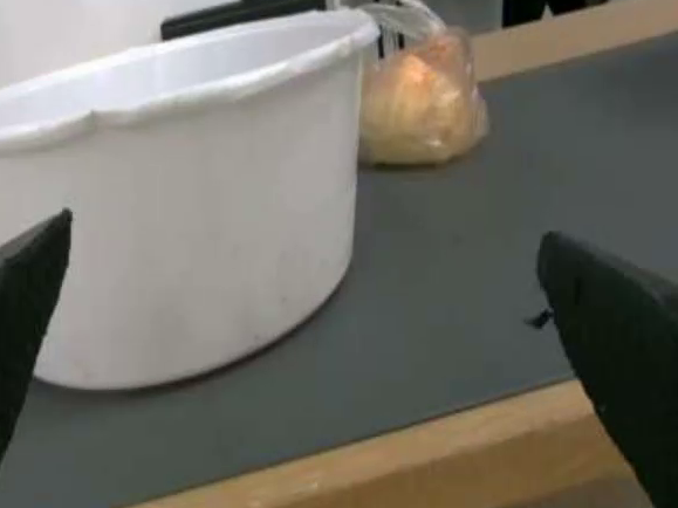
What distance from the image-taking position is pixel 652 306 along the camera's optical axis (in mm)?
97

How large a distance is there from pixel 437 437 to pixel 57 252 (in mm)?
143

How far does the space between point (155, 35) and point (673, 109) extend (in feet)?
1.994

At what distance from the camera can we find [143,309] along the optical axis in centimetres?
22.0

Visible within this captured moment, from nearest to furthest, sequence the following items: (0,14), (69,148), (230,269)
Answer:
(69,148)
(230,269)
(0,14)

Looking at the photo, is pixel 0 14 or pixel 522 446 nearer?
pixel 522 446

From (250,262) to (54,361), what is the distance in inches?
3.59

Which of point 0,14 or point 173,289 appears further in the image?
point 0,14

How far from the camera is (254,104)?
8.29 inches

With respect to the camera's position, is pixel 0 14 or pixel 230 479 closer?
pixel 230 479

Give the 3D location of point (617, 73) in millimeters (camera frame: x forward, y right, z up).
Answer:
(545, 246, 122)

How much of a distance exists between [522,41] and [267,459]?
64.0 cm

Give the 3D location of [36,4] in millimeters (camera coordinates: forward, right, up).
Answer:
(714, -406, 254)

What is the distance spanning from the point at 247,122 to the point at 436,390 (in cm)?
10.4

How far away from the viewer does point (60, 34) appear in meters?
0.731

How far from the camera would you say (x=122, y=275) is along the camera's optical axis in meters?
0.212

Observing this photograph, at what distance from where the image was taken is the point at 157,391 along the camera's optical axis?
0.241 meters

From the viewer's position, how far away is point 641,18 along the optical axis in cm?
73.7

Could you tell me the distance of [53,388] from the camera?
0.821ft

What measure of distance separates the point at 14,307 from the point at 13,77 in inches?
30.39

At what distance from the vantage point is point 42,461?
0.212m

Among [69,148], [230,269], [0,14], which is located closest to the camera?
[69,148]

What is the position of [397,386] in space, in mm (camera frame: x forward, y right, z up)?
(230, 22, -39)
